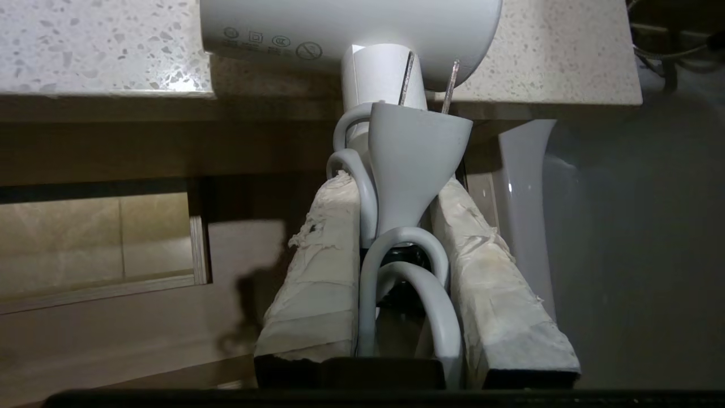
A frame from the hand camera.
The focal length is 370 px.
**The white glossy fixture near column 526, row 187 is how far from the camera?
1) 919 mm 2) 452 mm 3) 317 mm 4) 645 mm**
2

**For the point at column 10, row 350 and the point at column 559, row 41, which is farther from the camera?
1) the point at column 10, row 350 2) the point at column 559, row 41**
1

**Say the depth of the point at column 154, row 306.
1) 567 mm 2) 893 mm**
1

**How far does the point at column 513, row 58 lie from the point of view of this shot?
1) 193 mm 2) 595 mm 3) 110 mm 4) 339 mm**
1

**Guess how far the point at column 126, row 327 is from the lens.
1) 336 mm 2) 549 mm**
2

**I want to know how far the point at column 78, row 256 is from the camera.
1) 850 mm 2) 1342 mm 3) 538 mm**
3

**What's the distance to the point at column 34, row 290 from the camera position?
1) 344 mm 2) 514 mm**
2

